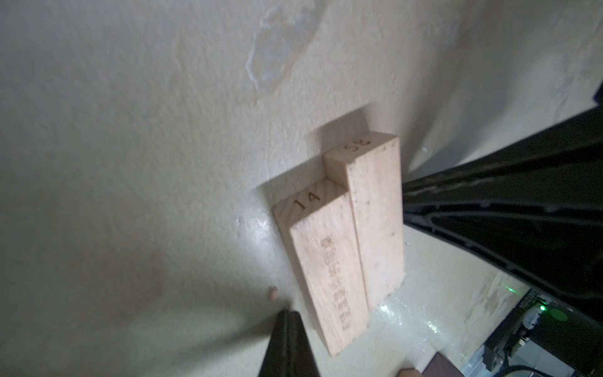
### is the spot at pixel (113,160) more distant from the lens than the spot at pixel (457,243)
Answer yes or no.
No

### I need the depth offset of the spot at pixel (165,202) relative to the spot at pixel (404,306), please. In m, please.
Around -0.086 m

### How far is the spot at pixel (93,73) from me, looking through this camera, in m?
Around 0.048 m

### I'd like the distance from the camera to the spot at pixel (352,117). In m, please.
Around 0.082 m

